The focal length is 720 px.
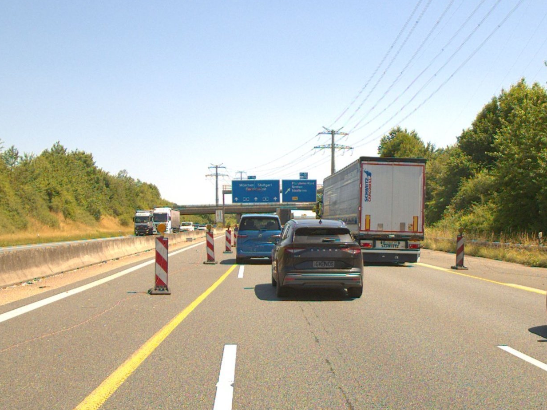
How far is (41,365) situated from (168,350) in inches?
62.6

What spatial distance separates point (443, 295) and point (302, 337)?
22.9ft

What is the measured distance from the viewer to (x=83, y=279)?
777 inches

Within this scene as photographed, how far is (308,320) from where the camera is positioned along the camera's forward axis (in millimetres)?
11590

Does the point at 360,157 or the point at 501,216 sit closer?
the point at 360,157

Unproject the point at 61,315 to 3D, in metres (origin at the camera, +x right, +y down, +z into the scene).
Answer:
(-3.51, 1.75, 11.94)

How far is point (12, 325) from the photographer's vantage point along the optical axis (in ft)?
34.8

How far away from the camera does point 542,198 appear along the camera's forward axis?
36300 millimetres

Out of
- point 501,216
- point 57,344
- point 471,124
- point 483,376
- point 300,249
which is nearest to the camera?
point 483,376

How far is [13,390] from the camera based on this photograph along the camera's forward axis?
6556 millimetres

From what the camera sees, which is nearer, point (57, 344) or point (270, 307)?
point (57, 344)

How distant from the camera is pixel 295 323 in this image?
1108 cm

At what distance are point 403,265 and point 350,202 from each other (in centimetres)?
376

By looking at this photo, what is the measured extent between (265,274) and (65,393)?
52.0ft

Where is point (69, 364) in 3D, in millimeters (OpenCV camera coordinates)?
(-2190, 1634, 7734)

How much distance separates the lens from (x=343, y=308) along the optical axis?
13131 millimetres

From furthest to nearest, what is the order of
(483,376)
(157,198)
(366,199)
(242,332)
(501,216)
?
1. (501,216)
2. (366,199)
3. (157,198)
4. (242,332)
5. (483,376)

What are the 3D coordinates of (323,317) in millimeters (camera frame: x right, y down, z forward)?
(842, 1803, 11976)

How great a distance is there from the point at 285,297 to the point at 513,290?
6.07m

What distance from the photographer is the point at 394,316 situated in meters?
12.0

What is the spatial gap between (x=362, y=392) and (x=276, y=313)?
5938mm

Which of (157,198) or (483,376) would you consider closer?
(483,376)

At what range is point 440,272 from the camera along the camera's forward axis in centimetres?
2390
